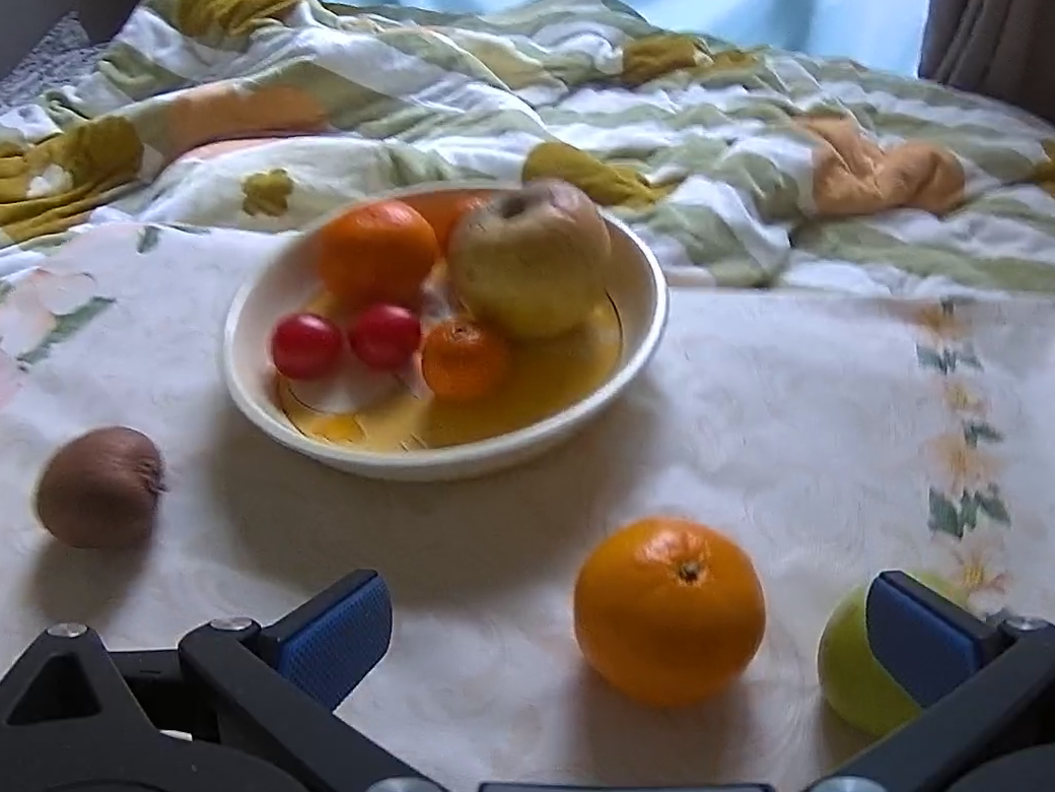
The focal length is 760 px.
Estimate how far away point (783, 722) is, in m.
0.219
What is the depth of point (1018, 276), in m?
0.710
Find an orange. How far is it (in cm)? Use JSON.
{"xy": [670, 608], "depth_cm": 20.2}
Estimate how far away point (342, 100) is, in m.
0.883
